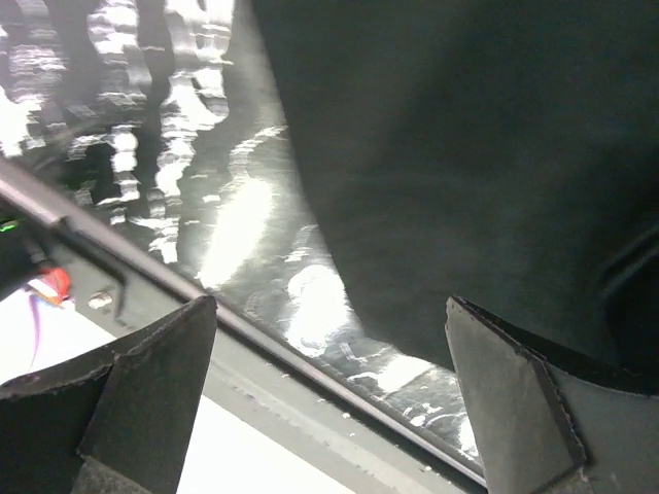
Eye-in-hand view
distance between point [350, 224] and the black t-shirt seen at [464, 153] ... 72 mm
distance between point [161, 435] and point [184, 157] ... 172 mm
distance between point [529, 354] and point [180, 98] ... 201 mm
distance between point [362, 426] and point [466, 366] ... 243 mm
